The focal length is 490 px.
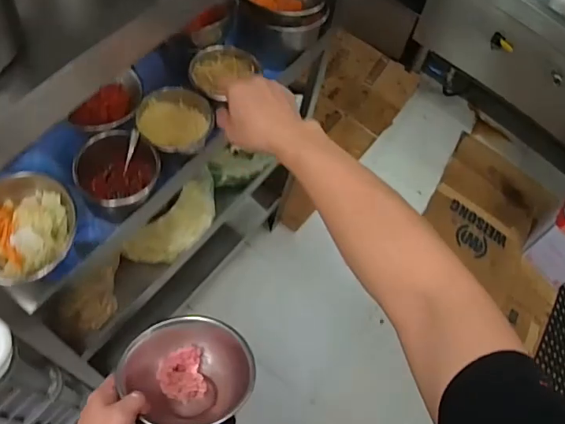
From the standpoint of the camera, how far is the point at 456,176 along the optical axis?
69.12 inches

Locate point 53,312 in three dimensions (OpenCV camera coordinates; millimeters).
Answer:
(-417, 194, 814)

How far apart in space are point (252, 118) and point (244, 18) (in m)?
0.37

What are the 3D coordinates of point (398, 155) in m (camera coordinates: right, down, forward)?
(0.442, -0.206, 1.789)

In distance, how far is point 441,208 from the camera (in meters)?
1.71

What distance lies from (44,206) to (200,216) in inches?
14.86

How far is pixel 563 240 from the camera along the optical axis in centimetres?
146.7

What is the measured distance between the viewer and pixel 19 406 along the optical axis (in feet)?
2.20

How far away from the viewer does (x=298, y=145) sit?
497 millimetres

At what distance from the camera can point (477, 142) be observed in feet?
6.30

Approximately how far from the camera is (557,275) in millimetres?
1556

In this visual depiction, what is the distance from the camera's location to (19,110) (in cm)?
34.9

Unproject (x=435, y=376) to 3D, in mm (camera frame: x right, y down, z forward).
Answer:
(118, 120, 334)

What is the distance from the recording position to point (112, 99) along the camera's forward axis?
694mm
